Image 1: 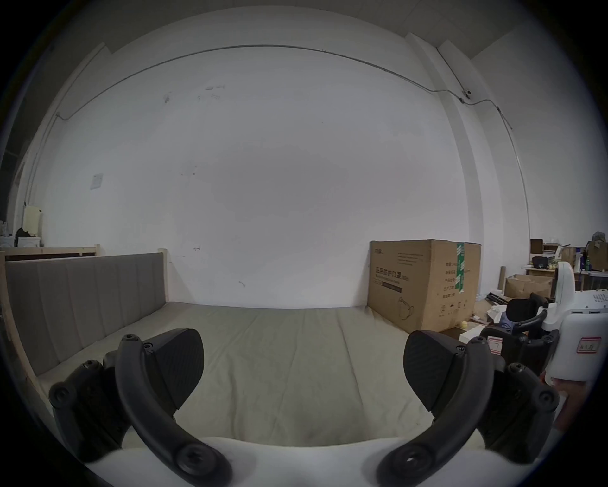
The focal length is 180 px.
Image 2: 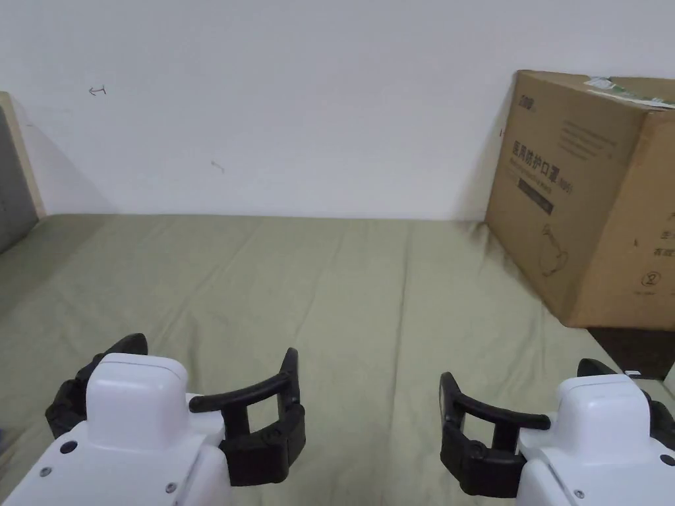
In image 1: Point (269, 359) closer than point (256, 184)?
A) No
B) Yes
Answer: B
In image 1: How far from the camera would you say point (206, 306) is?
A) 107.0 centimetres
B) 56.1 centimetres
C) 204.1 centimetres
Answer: A
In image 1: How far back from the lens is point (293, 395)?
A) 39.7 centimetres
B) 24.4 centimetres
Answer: A
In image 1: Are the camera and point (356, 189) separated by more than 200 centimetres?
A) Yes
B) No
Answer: B
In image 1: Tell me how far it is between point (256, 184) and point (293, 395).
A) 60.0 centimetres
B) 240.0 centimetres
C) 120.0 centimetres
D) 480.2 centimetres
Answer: C
